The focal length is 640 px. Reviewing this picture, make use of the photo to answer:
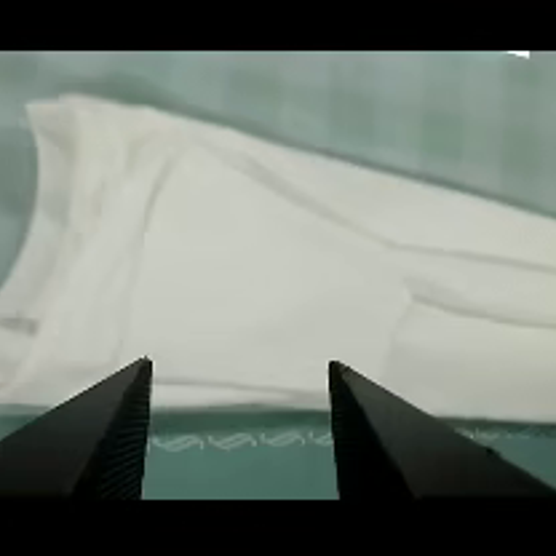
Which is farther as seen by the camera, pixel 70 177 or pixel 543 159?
pixel 543 159

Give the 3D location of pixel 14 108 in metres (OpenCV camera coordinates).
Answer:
(-0.145, -0.094, 0.349)

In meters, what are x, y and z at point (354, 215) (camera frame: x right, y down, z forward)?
(0.051, -0.042, 0.436)

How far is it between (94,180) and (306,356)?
6.63 inches

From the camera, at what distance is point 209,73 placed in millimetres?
398

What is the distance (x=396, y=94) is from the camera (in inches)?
18.02

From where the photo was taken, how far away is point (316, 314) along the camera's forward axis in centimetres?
41.6

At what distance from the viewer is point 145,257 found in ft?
1.22

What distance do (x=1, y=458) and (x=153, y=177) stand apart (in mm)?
315

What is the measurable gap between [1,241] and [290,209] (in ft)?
0.57

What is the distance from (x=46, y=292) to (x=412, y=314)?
0.795 feet

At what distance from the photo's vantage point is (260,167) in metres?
0.41

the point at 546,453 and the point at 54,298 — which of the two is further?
the point at 546,453

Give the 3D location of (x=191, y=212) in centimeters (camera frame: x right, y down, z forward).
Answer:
(-5.2, -3.9, 38.5)

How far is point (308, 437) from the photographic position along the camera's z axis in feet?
1.34

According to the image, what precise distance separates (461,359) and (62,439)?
0.41 metres

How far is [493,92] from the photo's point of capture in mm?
496

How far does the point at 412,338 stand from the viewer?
0.45m

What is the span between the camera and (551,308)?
50.5cm

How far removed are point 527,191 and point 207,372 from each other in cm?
29.3
